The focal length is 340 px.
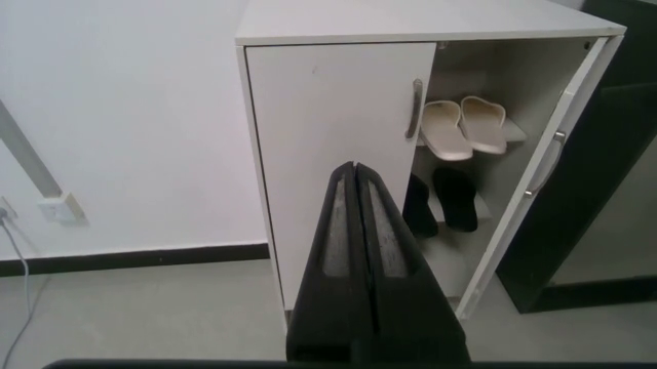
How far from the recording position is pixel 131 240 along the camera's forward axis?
94.2 cm

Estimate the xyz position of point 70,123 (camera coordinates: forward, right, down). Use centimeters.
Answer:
(71.0, -54.5, -13.9)

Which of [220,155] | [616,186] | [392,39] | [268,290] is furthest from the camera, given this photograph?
[268,290]

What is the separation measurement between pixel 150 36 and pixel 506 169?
0.73 m

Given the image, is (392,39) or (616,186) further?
(616,186)

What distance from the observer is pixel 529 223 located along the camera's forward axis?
0.83 metres

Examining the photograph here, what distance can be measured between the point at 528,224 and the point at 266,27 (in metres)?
0.77

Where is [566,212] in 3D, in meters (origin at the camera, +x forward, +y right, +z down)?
(0.707, 0.508, 0.051)

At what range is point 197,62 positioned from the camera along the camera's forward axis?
653 millimetres

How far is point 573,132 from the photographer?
67.9cm

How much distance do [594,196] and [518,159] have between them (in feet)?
0.56

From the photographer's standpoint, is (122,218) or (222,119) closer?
(222,119)

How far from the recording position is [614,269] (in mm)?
854

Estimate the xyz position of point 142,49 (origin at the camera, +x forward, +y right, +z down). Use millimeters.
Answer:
(633, -350, -264)

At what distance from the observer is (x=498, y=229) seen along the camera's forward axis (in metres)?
0.67

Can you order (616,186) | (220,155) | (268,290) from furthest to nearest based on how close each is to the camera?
(268,290), (220,155), (616,186)

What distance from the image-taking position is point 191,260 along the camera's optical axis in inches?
39.31

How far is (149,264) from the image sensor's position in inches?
39.13

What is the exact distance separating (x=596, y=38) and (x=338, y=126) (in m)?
0.36

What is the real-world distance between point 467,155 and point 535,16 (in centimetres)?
21.0

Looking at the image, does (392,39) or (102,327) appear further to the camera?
(102,327)

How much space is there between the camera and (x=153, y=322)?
885 millimetres

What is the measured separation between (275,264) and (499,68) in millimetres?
592
